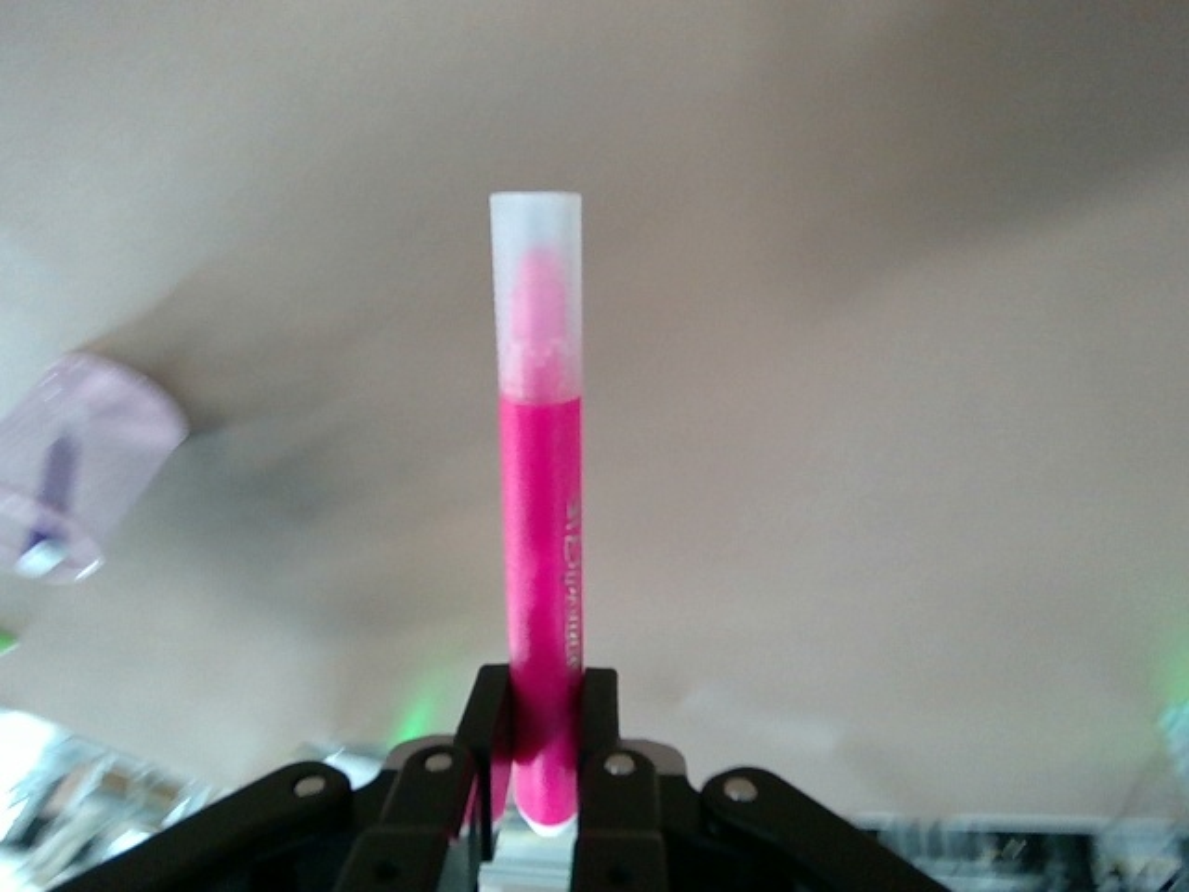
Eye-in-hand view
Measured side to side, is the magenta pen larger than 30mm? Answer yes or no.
no
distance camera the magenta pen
110mm
